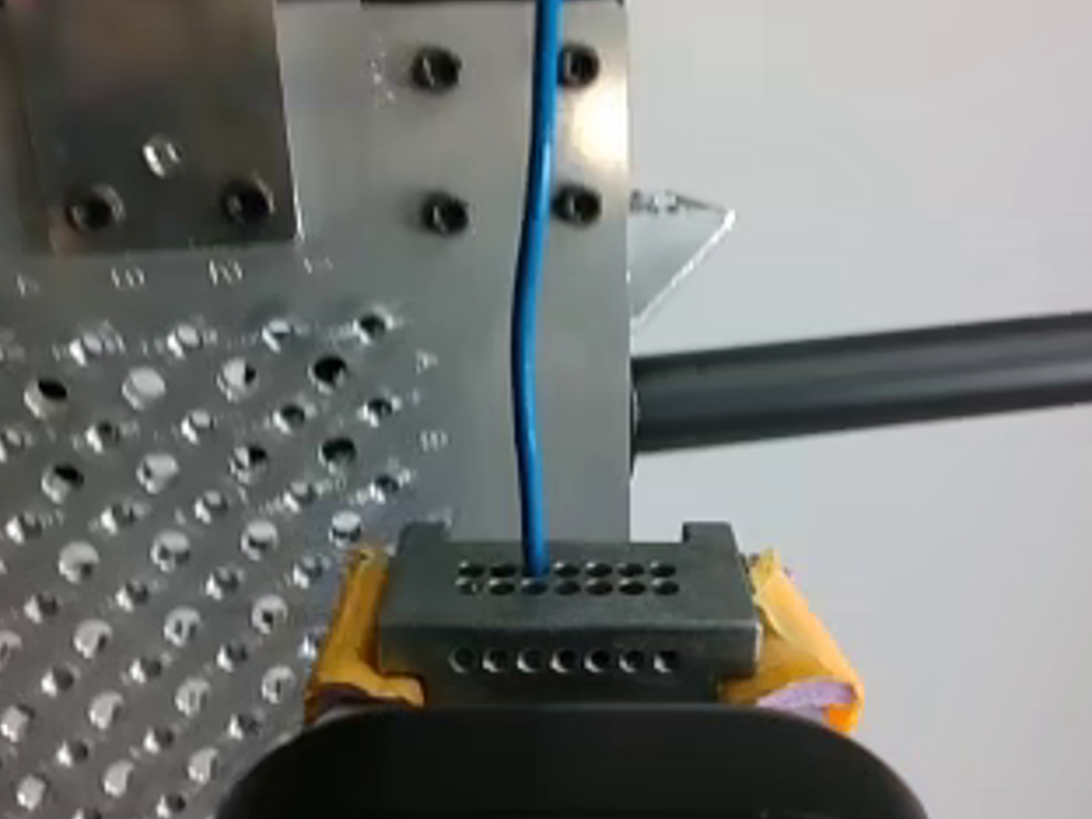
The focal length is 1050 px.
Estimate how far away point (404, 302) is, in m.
0.240
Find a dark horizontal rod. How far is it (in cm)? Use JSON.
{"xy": [960, 369], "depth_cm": 31.3}
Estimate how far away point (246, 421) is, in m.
0.240
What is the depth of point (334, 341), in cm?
23.9
